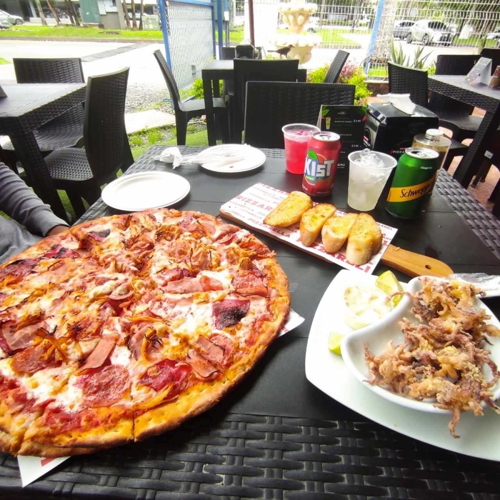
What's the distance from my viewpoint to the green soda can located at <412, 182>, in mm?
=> 642 mm
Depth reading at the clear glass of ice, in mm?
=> 678 mm
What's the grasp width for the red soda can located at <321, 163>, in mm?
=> 56 mm
